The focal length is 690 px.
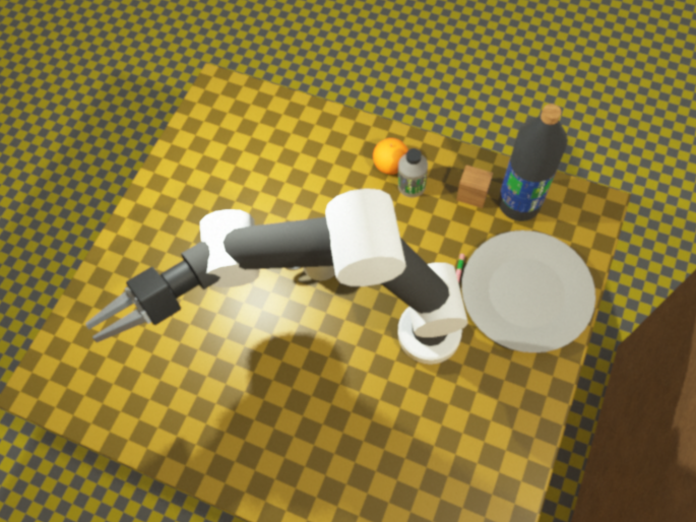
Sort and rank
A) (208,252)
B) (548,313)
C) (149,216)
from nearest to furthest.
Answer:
(208,252) → (548,313) → (149,216)

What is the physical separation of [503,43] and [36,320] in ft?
6.450

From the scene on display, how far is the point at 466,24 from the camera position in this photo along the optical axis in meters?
2.691

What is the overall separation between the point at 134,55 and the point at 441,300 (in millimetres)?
2101

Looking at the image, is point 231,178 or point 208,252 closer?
point 208,252

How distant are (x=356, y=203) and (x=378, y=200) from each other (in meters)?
0.030

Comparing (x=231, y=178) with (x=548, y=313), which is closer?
(x=548, y=313)

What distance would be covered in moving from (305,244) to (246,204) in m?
0.555

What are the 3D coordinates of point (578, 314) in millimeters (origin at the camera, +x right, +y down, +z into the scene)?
(437, 101, 1305)

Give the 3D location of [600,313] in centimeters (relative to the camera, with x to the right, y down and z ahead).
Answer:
(80.1, 16.5, 217.8)

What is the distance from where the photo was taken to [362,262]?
84.9cm

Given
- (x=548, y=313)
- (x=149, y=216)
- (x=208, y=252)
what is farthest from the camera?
(x=149, y=216)

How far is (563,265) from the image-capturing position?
135.1 cm

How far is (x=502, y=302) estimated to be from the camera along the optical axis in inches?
52.47

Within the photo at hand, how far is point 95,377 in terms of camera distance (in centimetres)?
131.9

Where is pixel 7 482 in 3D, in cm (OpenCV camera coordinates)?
(-101.4, 66.1, 206.0)

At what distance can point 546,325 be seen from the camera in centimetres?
130.8

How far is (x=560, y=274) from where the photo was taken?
1.348 metres

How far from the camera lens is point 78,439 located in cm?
127.1

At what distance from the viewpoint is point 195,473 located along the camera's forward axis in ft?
4.051

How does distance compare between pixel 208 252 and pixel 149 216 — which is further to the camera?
pixel 149 216

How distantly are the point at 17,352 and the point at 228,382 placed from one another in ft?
4.111

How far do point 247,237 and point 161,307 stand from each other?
6.74 inches
